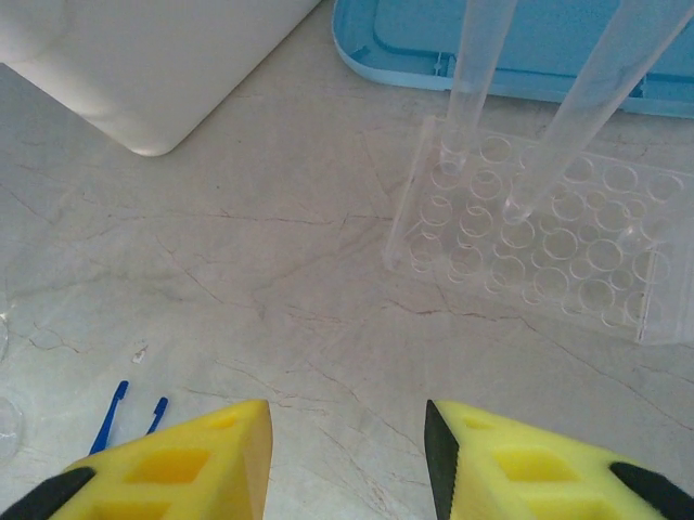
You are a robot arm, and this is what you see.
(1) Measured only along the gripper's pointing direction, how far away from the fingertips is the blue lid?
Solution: 22.0 cm
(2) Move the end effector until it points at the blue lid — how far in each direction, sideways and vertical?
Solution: right by 3.0 cm / up by 7.8 cm
